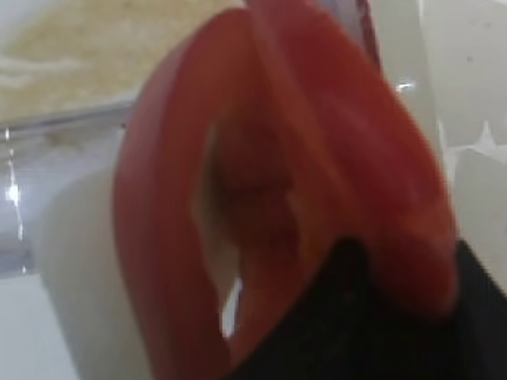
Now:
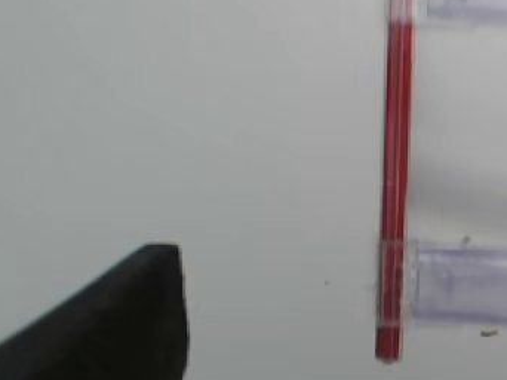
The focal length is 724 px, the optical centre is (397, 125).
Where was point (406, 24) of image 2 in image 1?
out of view
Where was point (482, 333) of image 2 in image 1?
out of view
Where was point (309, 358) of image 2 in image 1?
out of view
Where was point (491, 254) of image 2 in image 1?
out of view
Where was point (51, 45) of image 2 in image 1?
out of view
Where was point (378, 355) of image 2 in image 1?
out of view
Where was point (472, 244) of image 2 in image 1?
out of view
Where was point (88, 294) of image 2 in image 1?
on the gripper
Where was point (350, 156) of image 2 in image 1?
out of view
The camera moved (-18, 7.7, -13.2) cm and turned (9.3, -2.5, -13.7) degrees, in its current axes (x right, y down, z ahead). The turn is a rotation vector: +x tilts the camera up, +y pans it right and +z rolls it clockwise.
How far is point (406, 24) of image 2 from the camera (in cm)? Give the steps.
Same point in image 1: out of view, so can't triangulate
Depth ≈ 30.6 cm
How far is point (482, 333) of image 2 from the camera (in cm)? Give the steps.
Same point in image 1: out of view, so can't triangulate
Depth ≈ 32.5 cm
